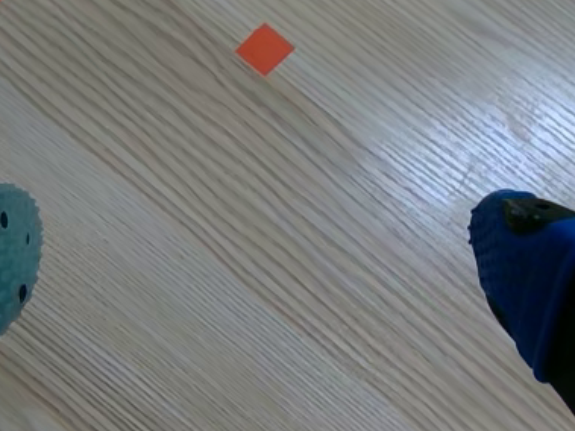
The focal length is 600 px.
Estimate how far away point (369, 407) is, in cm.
24.5
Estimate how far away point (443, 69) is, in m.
0.277
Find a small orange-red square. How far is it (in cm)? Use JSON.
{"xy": [266, 47], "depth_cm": 27.2}
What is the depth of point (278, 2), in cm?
27.7
